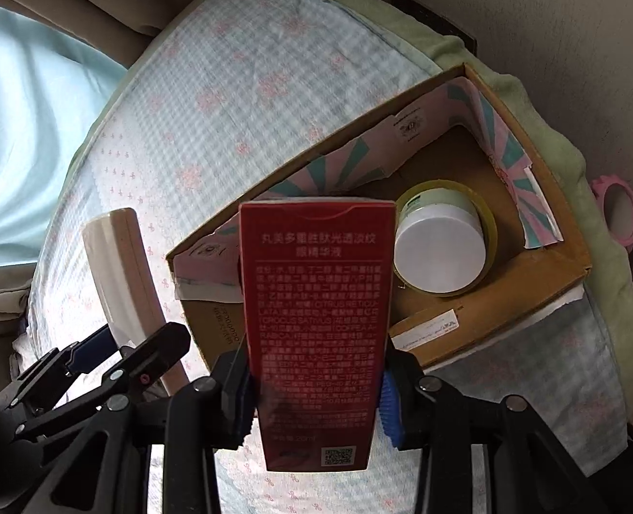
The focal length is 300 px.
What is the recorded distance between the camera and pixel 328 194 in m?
0.278

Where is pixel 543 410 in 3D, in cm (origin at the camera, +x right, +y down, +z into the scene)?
(23.3, 15.8, 20.7)

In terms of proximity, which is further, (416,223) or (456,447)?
(416,223)

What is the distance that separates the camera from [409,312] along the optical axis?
0.891 ft

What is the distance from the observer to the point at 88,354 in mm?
135

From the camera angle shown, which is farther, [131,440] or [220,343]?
[220,343]

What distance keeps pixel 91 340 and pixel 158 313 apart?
0.212ft

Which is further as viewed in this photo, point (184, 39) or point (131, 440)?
point (184, 39)

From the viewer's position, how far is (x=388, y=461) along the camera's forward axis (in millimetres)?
271

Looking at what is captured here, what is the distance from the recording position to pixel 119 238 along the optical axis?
117mm

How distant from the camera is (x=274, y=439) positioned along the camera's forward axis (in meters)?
0.092

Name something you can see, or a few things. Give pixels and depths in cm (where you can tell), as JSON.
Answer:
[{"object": "pink ring", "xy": [619, 213]}, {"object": "yellow tape roll", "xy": [490, 222], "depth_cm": 20.2}, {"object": "green blanket", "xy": [556, 150], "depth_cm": 21.9}, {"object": "red carton", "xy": [319, 309], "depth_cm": 8.1}, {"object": "white-lidded jar", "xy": [440, 247], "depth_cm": 19.4}, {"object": "remote", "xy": [120, 271], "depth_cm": 11.9}]

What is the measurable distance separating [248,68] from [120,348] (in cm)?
38.1

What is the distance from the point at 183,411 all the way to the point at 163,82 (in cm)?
56.6

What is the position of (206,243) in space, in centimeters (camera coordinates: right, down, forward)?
(-10.5, -1.3, 27.1)

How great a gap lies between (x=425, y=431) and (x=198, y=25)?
622 mm

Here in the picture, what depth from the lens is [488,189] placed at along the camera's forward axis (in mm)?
232

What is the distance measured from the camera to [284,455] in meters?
0.093
